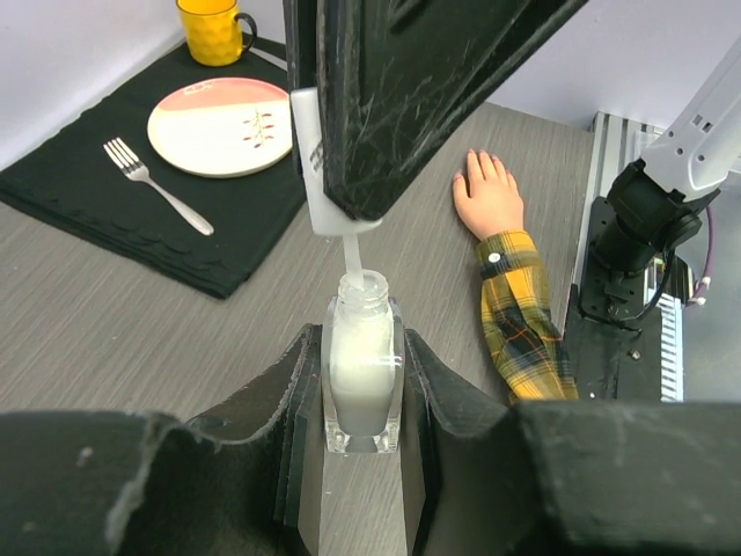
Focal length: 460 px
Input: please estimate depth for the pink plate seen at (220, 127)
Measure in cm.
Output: 63 cm
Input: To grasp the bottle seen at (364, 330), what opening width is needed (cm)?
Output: 2 cm
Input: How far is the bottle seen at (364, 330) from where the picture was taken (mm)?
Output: 114 mm
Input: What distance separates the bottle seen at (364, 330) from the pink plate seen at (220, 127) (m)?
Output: 0.60 m
